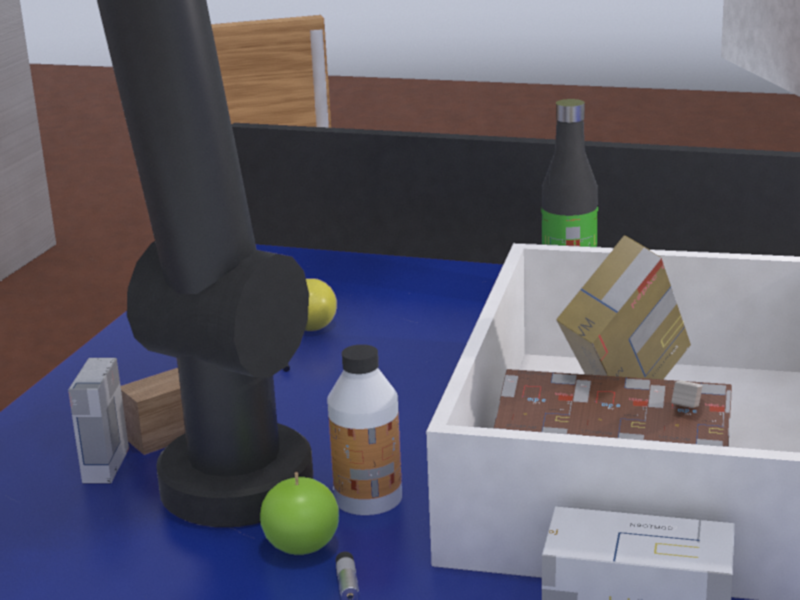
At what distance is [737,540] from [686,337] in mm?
304

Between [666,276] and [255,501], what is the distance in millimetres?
394

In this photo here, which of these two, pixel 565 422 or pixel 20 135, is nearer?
pixel 565 422

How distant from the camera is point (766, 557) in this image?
1014 millimetres

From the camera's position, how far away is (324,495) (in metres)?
1.096

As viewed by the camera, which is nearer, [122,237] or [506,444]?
[506,444]

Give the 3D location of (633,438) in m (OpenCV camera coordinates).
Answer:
(0.190, 0.112, 1.123)

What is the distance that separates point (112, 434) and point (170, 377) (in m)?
0.089

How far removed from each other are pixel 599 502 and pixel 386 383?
0.695 feet

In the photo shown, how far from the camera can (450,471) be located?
1.050 metres

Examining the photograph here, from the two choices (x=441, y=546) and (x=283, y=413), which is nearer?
(x=441, y=546)

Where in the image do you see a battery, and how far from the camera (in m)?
(347, 576), 1.054 m

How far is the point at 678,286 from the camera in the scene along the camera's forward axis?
53.54 inches

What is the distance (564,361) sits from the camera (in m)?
1.409

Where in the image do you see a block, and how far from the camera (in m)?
(686, 394), 1.126 m

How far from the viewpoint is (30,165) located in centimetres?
408.2

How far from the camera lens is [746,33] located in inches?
230.33

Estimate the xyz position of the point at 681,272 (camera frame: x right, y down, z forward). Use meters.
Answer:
(0.275, -0.027, 1.353)

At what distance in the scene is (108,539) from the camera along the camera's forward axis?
1.143 metres
